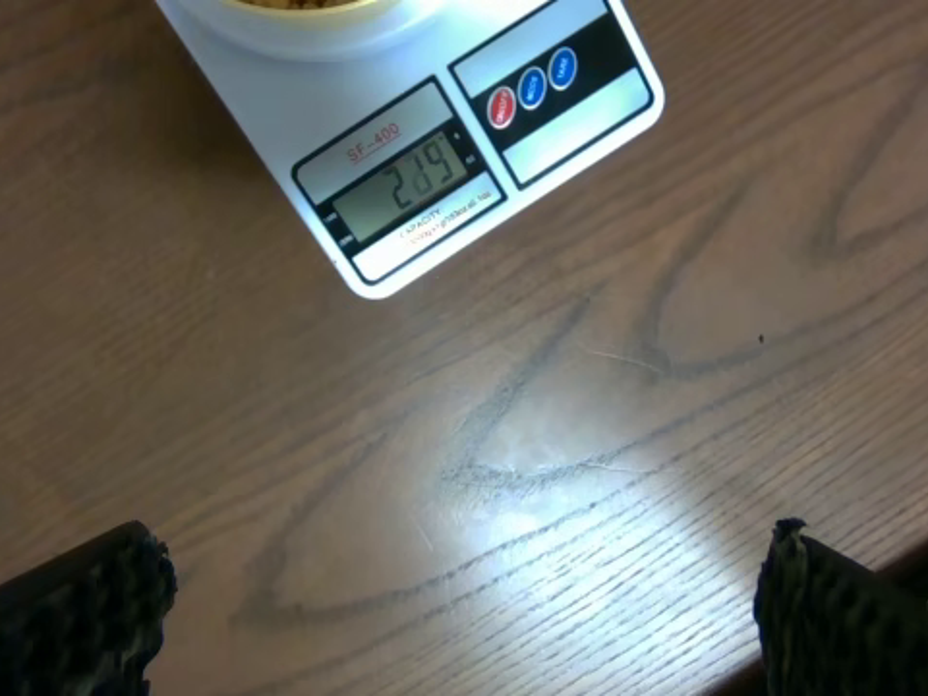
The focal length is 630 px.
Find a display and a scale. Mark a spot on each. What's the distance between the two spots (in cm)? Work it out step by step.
Display: pixel (416, 176), depth ≈ 24.8 cm
Scale: pixel (416, 136), depth ≈ 24.4 cm
Offset in the image plane ≈ 1.5 cm
Depth offset = 24.8 − 24.4 = 0.4 cm
Straight-line distance = √(offset in the image plane² + depth offset²) = √(1.5² + 0.4²) = 1.6 cm
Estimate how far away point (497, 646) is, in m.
0.291
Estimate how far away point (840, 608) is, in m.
0.076
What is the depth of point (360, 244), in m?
0.250
